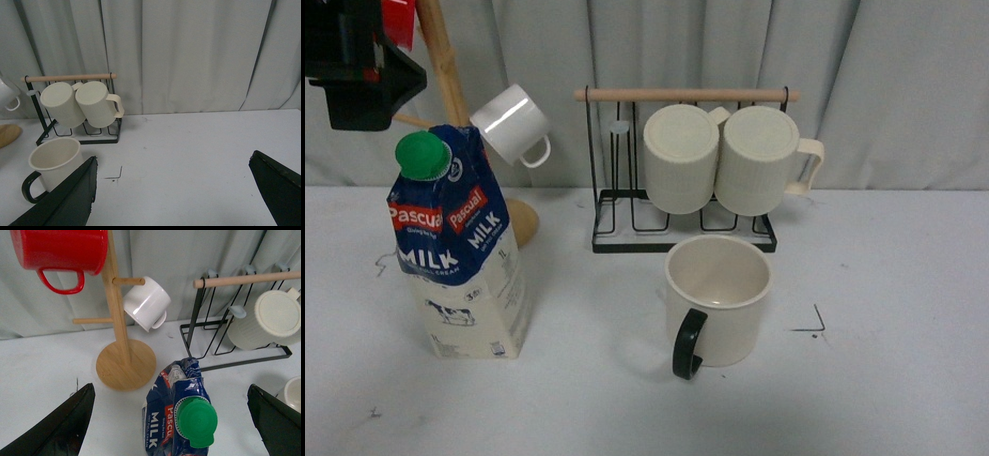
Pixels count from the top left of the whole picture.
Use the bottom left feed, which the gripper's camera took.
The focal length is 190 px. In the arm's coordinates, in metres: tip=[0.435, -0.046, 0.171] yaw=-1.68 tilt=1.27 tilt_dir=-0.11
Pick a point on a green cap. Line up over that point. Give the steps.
Green cap: at (196, 422)
Where the gripper would land: (157, 445)
Offset right in the picture ≈ 0.025 m
Offset up in the picture ≈ -0.003 m
Picture right, in the arm's axes = (cos(yaw), sin(yaw)) = (cos(-1.68), sin(-1.68)) = (-0.109, -0.994)
Picture up, in the arm's axes = (-sin(yaw), cos(yaw)) = (0.994, -0.109)
Move = offset right · picture right + offset up · picture up = 0.025 · (-0.109, -0.994) + (-0.003) · (0.994, -0.109) = (-0.006, -0.025) m
Target = tip + move = (0.435, -0.046) + (-0.006, -0.025) = (0.429, -0.071) m
Length of the move = √((-0.006)² + (-0.025)²) = 0.026 m
Lined up before moving (within 0.02 m)? 0.026 ≥ 0.02, so no
